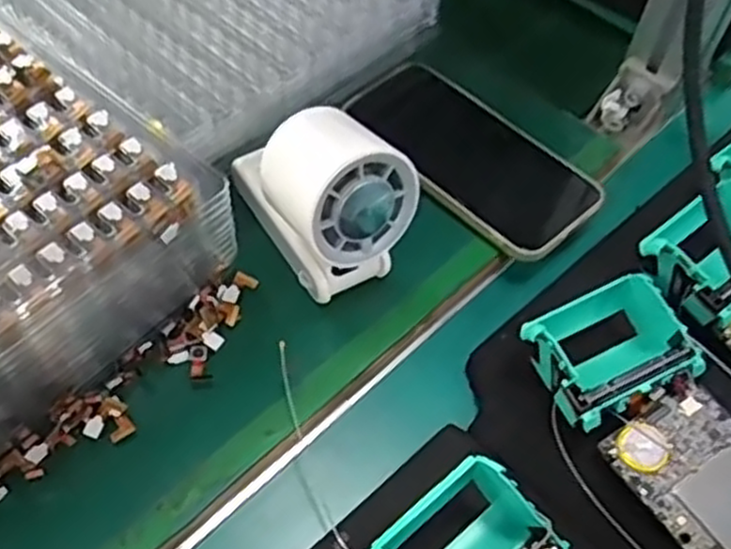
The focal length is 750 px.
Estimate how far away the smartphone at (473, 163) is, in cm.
46.1
